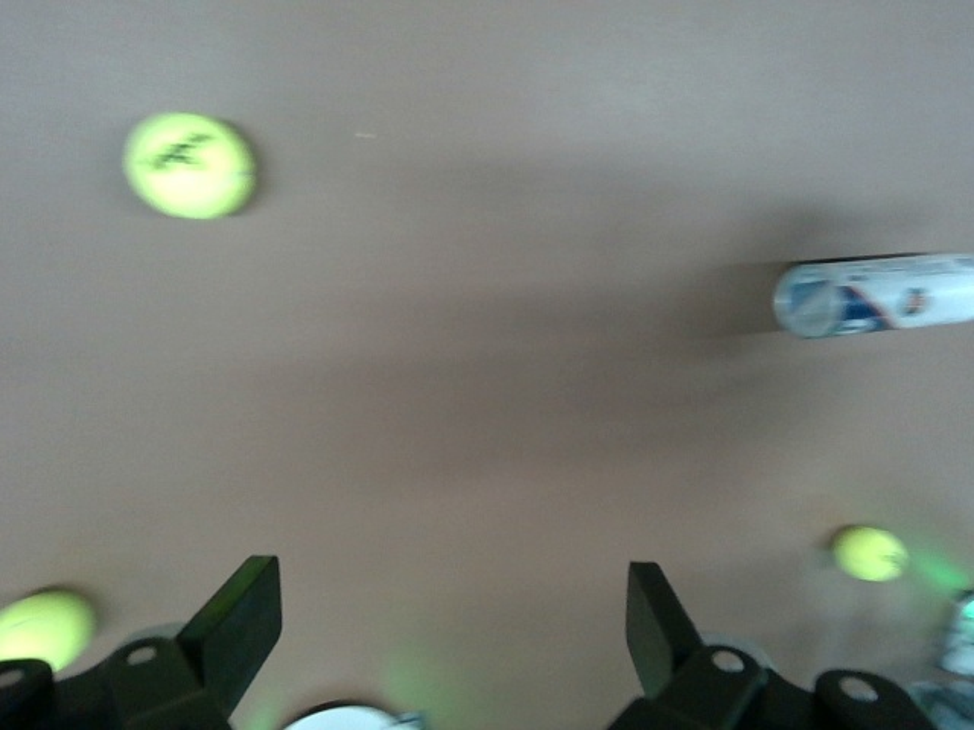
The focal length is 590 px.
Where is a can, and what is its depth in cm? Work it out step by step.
Pixel: (833, 297)
Edges: (871, 257), (877, 330)
Span in the image = sqrt((877 - 871)^2 + (330 - 257)^2) = 73 px
True span: about 7.0 cm
Distance from the camera = focal length * true span / span in the image = 590 * 7.0 / 73 = 56.6 cm
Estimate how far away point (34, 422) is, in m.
0.464
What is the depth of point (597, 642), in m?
0.734
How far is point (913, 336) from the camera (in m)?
0.684
